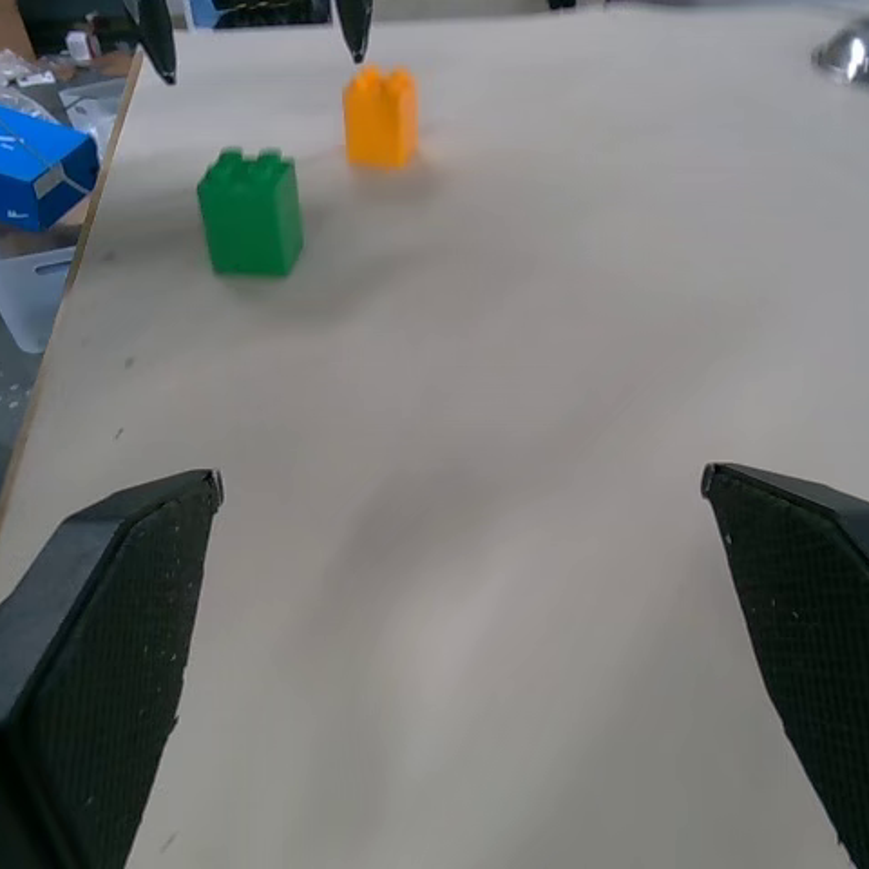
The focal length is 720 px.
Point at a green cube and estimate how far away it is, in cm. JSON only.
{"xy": [248, 194], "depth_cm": 26.7}
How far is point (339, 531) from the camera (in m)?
0.20
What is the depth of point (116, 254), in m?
0.32
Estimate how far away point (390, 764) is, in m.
0.15
